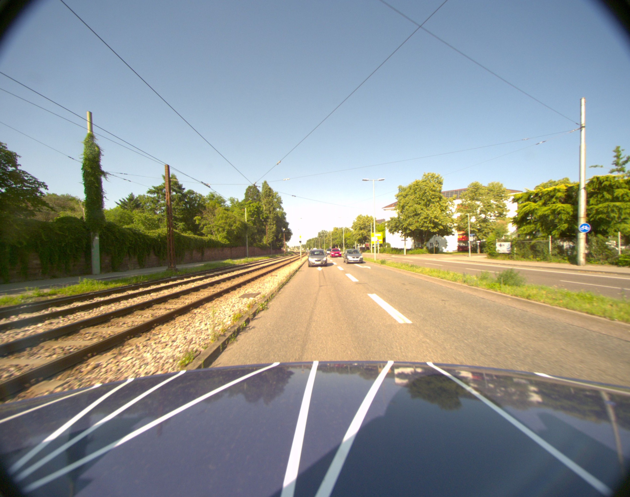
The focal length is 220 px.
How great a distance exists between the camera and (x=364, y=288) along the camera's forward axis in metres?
9.00

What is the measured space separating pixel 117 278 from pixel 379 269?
16.5 metres

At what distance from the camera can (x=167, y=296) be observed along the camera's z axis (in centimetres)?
860

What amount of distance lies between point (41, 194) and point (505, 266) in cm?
3262

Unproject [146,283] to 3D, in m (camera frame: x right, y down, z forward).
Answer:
(-8.81, 1.68, 11.50)

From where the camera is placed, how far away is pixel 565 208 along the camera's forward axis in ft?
50.8

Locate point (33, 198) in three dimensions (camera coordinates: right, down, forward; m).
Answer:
(-17.14, -3.18, 13.40)

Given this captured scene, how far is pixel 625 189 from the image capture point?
1320cm

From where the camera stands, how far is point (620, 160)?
77.8 feet

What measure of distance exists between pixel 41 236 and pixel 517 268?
28.2 metres

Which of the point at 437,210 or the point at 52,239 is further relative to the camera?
the point at 437,210

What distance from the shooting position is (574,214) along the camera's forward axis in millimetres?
16237

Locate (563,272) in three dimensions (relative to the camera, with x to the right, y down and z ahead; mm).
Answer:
(14311, 1235, 12818)

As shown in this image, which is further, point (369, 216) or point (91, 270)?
point (369, 216)

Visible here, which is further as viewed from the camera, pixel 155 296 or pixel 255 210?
pixel 255 210

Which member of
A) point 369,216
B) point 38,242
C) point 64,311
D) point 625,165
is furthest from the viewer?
point 369,216

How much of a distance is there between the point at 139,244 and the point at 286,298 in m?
16.7

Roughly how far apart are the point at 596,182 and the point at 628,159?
1990 cm

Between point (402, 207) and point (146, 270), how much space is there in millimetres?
40419

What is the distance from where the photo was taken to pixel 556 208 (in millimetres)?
15848

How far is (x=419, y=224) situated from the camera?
39.9m

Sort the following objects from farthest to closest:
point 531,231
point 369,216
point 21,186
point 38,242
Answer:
point 369,216, point 531,231, point 21,186, point 38,242

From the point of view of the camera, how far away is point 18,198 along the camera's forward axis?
12797 mm
